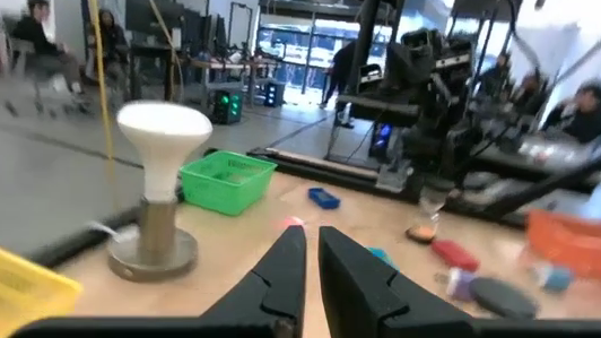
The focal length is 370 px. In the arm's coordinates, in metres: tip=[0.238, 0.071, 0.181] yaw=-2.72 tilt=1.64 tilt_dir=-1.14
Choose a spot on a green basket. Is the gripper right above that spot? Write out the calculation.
Green basket: at (224, 189)
Going straight down, the gripper lands: below the image
Gap right in the image ≈ -0.068 m
Gap up in the image ≈ 0.416 m
Image right, in the arm's axes = (cos(yaw), sin(yaw)) = (cos(-2.72), sin(-2.72)) = (-0.912, -0.409)
Image up, in the arm's axes = (-sin(yaw), cos(yaw)) = (0.409, -0.912)
Move = gap right * image right + gap up * image up = -0.068 * (-0.912, -0.409) + 0.416 * (0.409, -0.912) = (0.232, -0.352) m
Target = tip + move = (0.238, 0.071) + (0.232, -0.352) = (0.470, -0.281) m
Distance to move = sqrt(0.232^2 + (-0.352)^2) = 0.422 m
Lined up (within 0.02 m)? 0.422 >= 0.02, so no
